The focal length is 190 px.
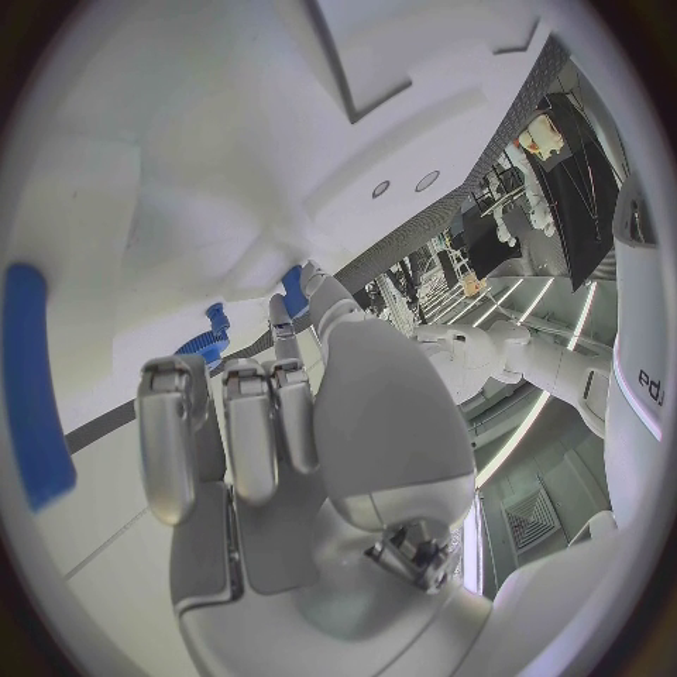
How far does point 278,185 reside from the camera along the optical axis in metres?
0.07

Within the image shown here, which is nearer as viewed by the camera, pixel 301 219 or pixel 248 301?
pixel 301 219

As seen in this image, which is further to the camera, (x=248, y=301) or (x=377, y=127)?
(x=248, y=301)

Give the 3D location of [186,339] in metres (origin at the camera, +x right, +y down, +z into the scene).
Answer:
(-0.122, 0.000, 0.133)

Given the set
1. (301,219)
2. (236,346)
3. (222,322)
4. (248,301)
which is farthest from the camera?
(236,346)

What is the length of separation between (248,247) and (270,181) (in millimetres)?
37

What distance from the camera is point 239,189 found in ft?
0.19

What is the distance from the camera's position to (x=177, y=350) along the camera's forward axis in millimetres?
135

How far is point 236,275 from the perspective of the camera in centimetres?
10.9

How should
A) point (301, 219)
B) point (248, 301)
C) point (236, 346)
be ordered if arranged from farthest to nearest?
point (236, 346) > point (248, 301) > point (301, 219)

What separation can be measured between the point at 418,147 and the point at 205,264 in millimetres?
120

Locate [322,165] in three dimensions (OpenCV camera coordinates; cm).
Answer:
(-0.4, -6.1, 7.1)

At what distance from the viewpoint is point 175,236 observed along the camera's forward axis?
54 mm

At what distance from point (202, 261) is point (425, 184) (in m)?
0.16

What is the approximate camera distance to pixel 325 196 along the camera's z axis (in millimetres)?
86

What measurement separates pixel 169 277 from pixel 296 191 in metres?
0.07

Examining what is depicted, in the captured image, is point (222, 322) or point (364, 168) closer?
point (364, 168)

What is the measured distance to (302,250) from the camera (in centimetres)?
13.3

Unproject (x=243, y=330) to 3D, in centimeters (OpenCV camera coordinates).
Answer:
(-11.3, -0.8, 22.7)

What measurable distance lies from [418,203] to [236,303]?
0.18m

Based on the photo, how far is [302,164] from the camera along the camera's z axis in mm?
65

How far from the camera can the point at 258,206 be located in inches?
2.85
